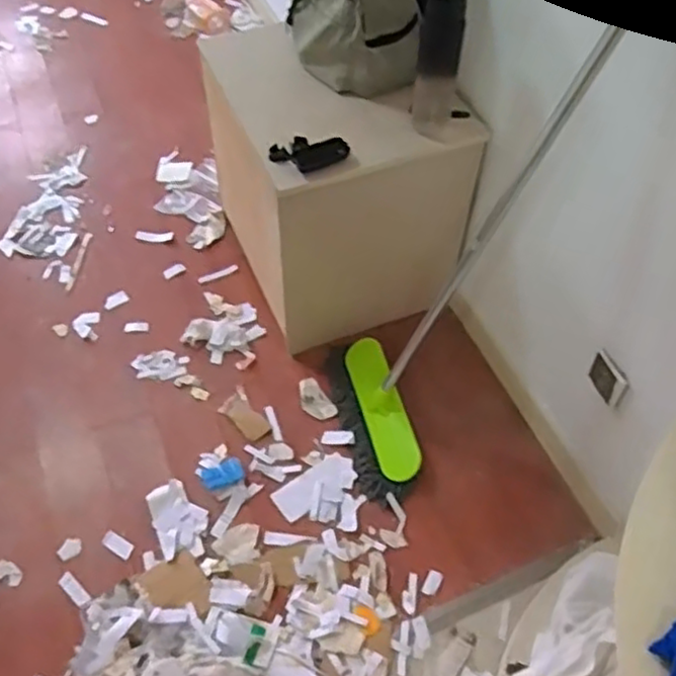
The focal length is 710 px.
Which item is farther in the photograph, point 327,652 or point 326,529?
point 326,529

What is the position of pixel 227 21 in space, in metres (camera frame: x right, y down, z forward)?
(-0.411, -1.174, 2.630)

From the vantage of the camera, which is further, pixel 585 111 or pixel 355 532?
pixel 355 532

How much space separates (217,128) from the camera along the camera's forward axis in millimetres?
1709

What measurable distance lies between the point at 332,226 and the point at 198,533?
0.706 meters

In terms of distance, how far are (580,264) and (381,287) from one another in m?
0.520

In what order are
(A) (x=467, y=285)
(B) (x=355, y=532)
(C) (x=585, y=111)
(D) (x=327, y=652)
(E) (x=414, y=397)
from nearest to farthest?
(C) (x=585, y=111) < (D) (x=327, y=652) < (B) (x=355, y=532) < (E) (x=414, y=397) < (A) (x=467, y=285)

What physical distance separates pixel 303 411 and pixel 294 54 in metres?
0.804

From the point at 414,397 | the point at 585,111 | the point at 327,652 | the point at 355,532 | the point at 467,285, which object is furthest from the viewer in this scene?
the point at 467,285

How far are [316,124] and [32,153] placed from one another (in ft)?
3.610

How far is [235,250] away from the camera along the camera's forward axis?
6.530 feet

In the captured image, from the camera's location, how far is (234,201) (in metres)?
1.838

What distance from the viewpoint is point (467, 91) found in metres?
1.425

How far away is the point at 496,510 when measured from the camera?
1513mm

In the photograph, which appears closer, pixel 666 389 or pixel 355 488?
pixel 666 389

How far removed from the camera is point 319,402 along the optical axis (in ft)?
5.587

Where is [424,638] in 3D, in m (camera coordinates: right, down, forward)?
(0.167, 0.579, 1.366)

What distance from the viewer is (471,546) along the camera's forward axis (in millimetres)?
1491

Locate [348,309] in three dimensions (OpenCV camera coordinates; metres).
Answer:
(0.026, -0.070, 1.715)

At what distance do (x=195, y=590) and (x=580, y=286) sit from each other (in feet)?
3.134

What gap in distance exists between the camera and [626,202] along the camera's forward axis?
1.185 metres

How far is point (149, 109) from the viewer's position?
7.804 ft

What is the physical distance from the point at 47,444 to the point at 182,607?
50.8 cm
